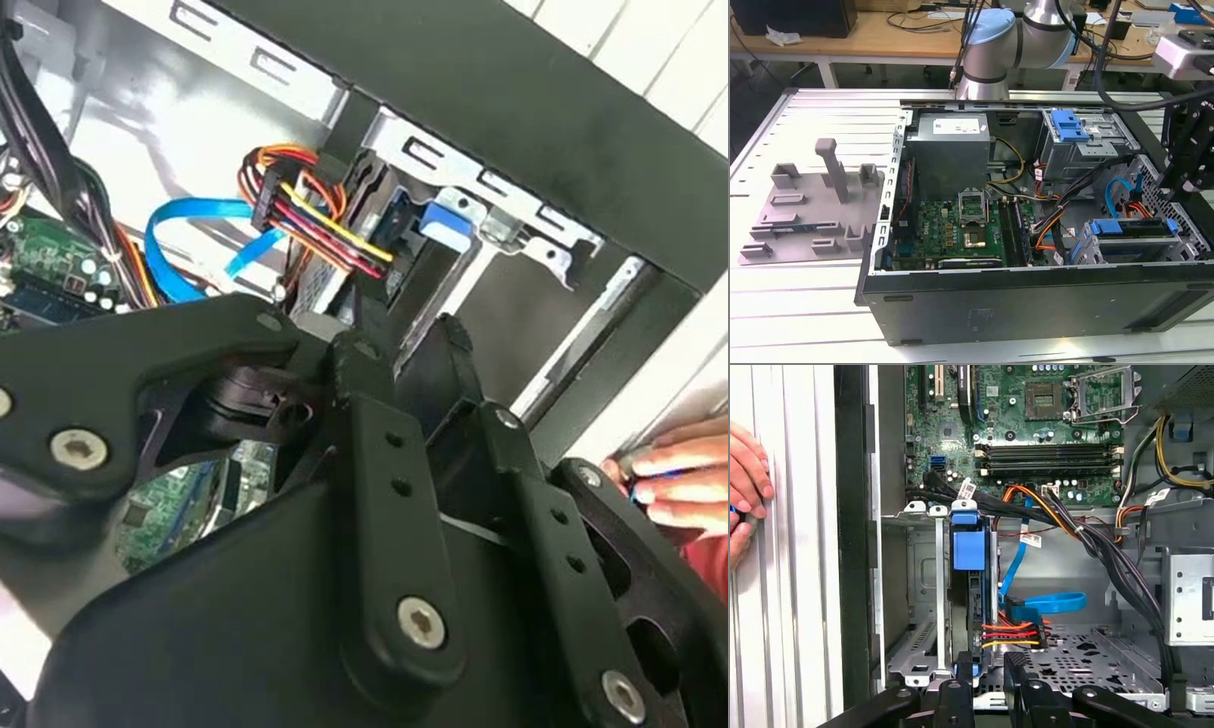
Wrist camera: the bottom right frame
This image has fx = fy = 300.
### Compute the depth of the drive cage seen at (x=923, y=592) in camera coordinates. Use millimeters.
366

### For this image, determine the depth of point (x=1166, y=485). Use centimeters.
34.0

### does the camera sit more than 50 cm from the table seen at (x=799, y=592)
No

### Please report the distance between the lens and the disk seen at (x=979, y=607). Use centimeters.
21.4

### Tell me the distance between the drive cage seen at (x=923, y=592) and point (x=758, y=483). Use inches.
9.5

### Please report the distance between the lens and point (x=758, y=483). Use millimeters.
361

